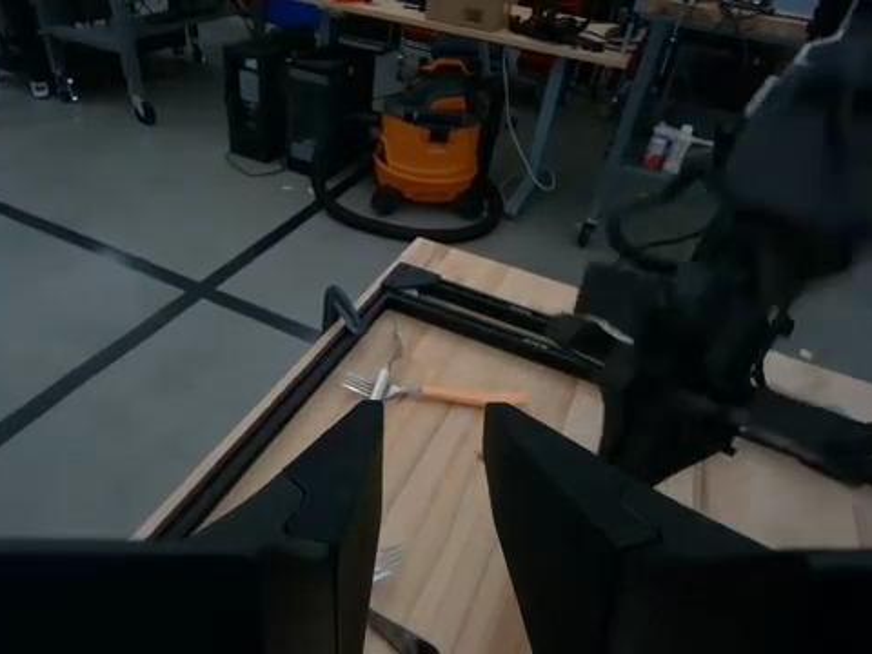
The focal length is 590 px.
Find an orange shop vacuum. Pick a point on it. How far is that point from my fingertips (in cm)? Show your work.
Where the fingertips would meet: at (445, 435), depth ≈ 11.0 cm
Orange shop vacuum: at (433, 128), depth ≈ 254.3 cm
Forward = object depth - fingertip depth = 254.3 - 11.0 = 243.3 cm
Right of the fingertips ≈ 17.4 cm
Down from the fingertips ≈ -90.4 cm
Total distance = √(forward² + right² + down²) = √(243.3² + 17.4² + (-90.4)²) = 260.1 cm
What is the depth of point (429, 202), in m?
2.773
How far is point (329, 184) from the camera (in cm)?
294.7
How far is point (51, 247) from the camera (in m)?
2.320
